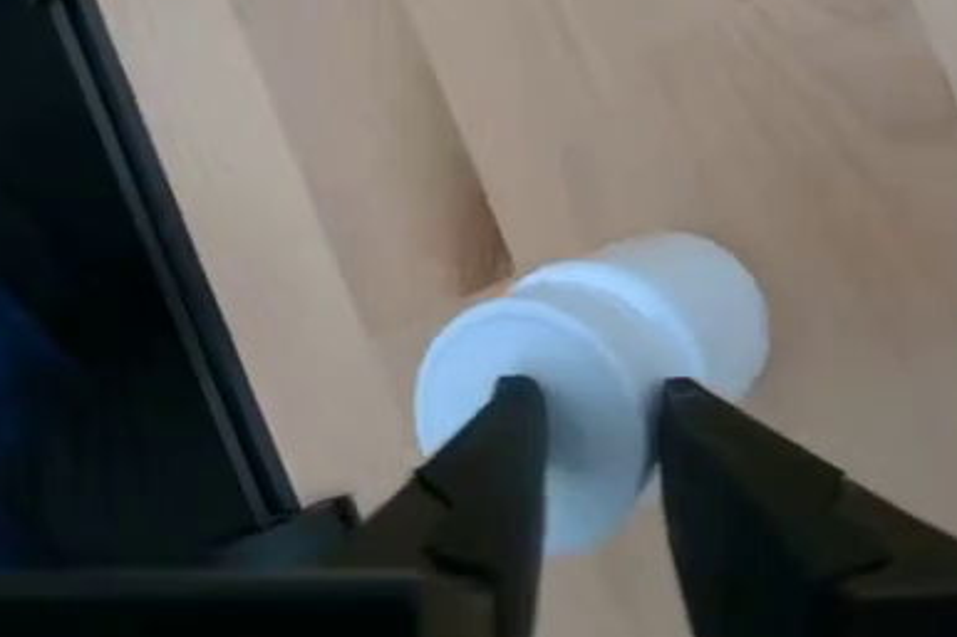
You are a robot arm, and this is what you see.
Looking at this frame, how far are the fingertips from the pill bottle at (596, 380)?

1.3 centimetres

